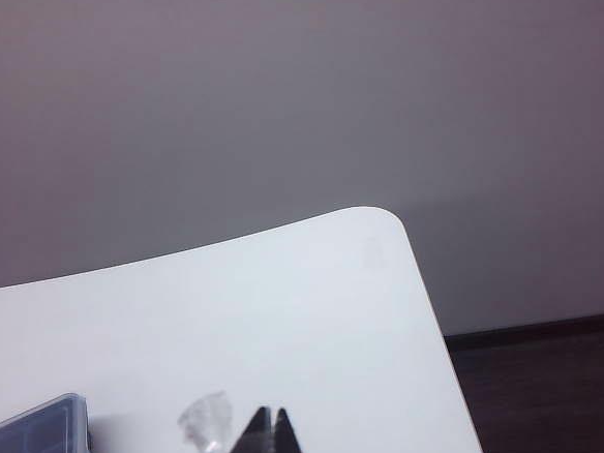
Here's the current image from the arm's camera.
[request] Looking at this photo, what's the depth of the spot at column 348, row 425? Answer in a sentence.
[reply] From the viewpoint of this photo, the spot at column 348, row 425 is 12.1 in away.
[request] what is distance of the spot at column 208, row 55 to the camera
Answer in a sentence.
[reply] Looking through the camera, the spot at column 208, row 55 is about 25.1 in away.
[request] Estimate the camera's range to the spot at column 372, row 404. Answer in a sentence.
[reply] From where the picture was taken, the spot at column 372, row 404 is about 12.4 in away.
[request] How far does the spot at column 18, row 161 lie from the point of view of this shot? Answer in a sentence.
[reply] From the viewpoint of this photo, the spot at column 18, row 161 is 28.8 in away.
[request] If I'm looking through this camera, how far away is the spot at column 420, row 383? Answer in a sentence.
[reply] Along the camera's viewing axis, the spot at column 420, row 383 is 12.6 in out.
